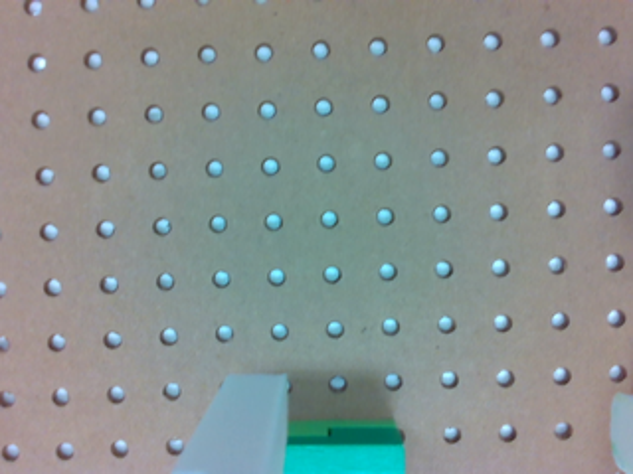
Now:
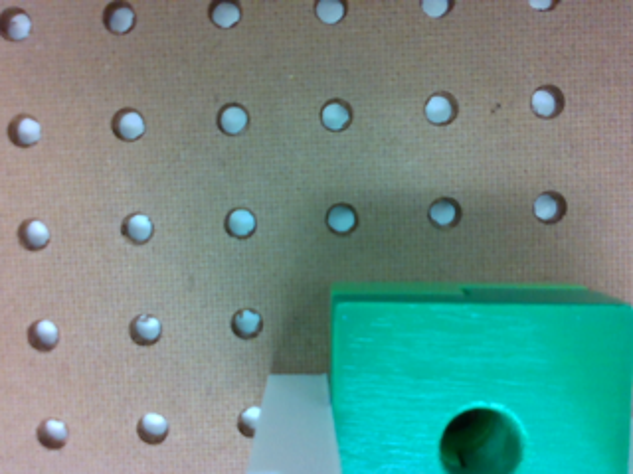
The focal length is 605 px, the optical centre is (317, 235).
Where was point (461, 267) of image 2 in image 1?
[347, 414]
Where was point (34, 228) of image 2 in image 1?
[117, 390]
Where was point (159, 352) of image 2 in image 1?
[182, 458]
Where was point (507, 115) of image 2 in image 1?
[369, 334]
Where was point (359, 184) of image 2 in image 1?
[291, 369]
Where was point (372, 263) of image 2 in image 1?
[299, 411]
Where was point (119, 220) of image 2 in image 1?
[163, 387]
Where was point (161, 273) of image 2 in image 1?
[184, 415]
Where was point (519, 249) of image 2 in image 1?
[377, 404]
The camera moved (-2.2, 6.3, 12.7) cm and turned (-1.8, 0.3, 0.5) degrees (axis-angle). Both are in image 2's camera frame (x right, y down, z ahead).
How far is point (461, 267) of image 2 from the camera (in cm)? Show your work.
In image 1: (347, 414)
Lens distortion: small
Corrected for the turn = (347, 414) rotated by (1.8, -0.3, -0.5) degrees = (345, 393)
Disparity in y = 393 - 267 = 126 px
Pixels from centre = 393 - 235 = 158 px
Depth = (focal length · move down - pixels from centre · move ahead) / disparity = (605 · 6.3 - 158 · 12.7) / 126 = (3811.5 - 2006.6) / 126 = 1804.9 / 126 = 14.3 cm
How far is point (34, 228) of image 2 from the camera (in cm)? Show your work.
In image 1: (117, 390)
Lens distortion: small
Corrected for the turn = (117, 390) rotated by (1.8, -0.3, -0.5) degrees = (116, 372)
Disparity in y = 372 - 228 = 144 px
Pixels from centre = 372 - 235 = 137 px
Depth = (focal length · move down - pixels from centre · move ahead) / disparity = (605 · 6.3 - 137 · 12.7) / 144 = (3811.5 - 1739.9) / 144 = 2071.6 / 144 = 14.4 cm
